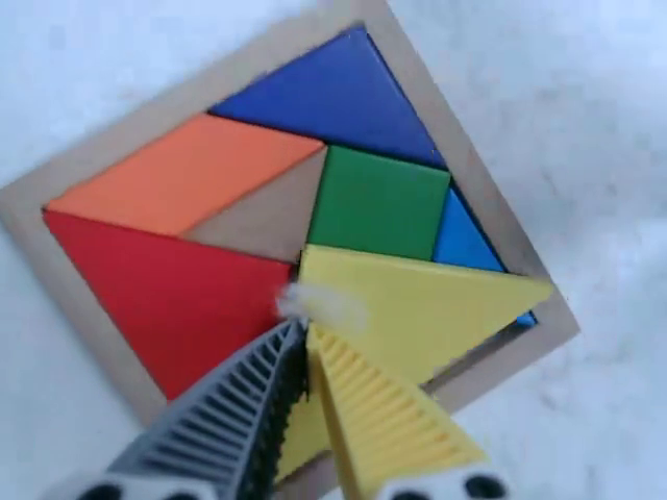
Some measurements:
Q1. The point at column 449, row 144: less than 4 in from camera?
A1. no

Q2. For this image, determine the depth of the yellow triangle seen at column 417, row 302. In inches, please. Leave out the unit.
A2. 5.2

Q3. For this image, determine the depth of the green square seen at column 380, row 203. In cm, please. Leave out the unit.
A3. 13.0

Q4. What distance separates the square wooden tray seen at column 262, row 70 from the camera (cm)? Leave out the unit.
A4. 12.6

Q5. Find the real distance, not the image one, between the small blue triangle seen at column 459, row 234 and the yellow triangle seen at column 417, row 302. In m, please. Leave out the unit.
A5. 0.022

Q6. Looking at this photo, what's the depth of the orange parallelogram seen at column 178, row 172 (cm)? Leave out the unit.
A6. 12.7

